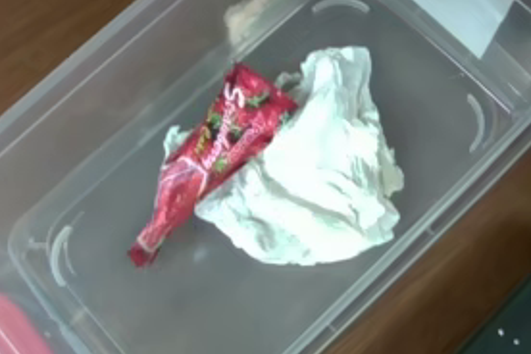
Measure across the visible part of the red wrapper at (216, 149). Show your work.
Physical span ≈ 13.6 cm
Edges: (132, 260), (268, 82)
Apparent span = √((268 − 132)² + (260 − 82)²) = 224 px
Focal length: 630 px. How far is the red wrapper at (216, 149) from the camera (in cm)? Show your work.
Depth = focal length × physical span / apparent span = 630 × 13.6 / 224 = 38.2 cm
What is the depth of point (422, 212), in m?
0.40
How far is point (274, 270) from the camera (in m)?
0.39
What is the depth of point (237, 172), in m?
0.38
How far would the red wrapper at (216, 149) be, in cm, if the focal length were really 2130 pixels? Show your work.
Depth = focal length × physical span / apparent span = 2130 × 13.6 / 224 = 129.3 cm
